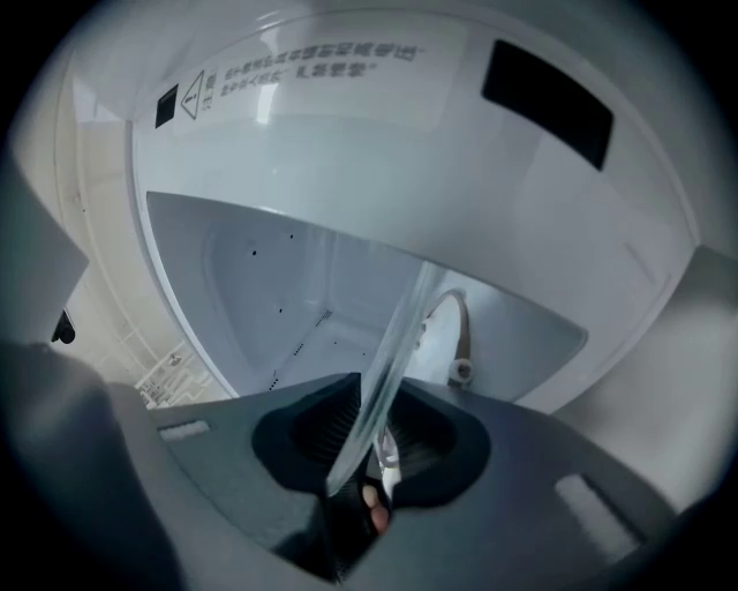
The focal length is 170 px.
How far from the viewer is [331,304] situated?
0.379 metres
